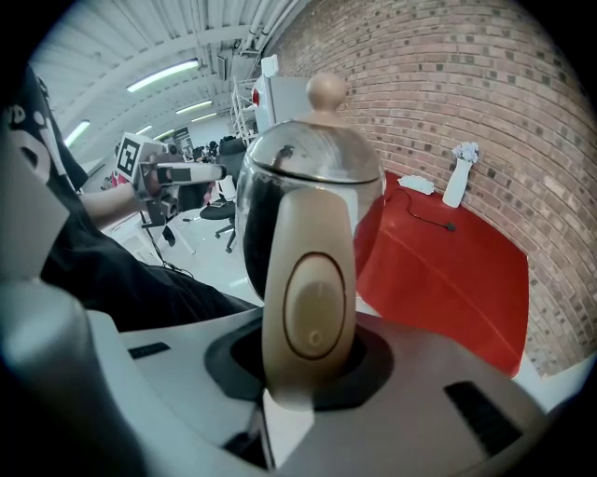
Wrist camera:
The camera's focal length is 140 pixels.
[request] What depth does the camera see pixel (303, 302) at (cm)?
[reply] 6.2 centimeters.
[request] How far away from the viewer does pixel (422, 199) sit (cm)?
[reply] 56.4 centimeters.
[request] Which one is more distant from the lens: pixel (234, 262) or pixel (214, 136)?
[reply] Pixel (214, 136).
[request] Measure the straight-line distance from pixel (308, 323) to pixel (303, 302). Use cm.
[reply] 1.1 centimeters.
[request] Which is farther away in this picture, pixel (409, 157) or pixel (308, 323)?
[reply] Pixel (409, 157).
